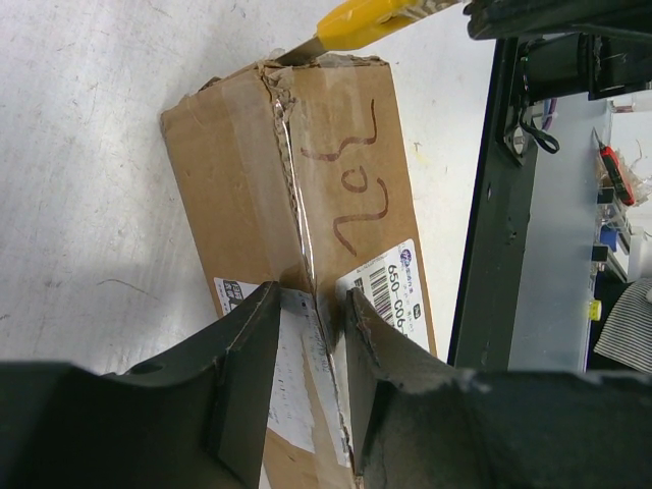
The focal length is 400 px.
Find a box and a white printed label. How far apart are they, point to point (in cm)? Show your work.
Box: at (288, 155), depth ≈ 12.4 cm
White printed label: at (388, 279), depth ≈ 16.2 cm
Offset in the image plane ≈ 5.5 cm
Depth offset = 16.2 - 12.4 = 3.8 cm
Distance = sqrt(offset in the image plane^2 + depth offset^2) = sqrt(5.5^2 + 3.8^2) = 6.7 cm
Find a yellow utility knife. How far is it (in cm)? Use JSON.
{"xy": [359, 22], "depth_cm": 10.2}
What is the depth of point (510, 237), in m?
0.449
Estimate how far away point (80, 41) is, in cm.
14.5
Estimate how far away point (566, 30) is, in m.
0.090
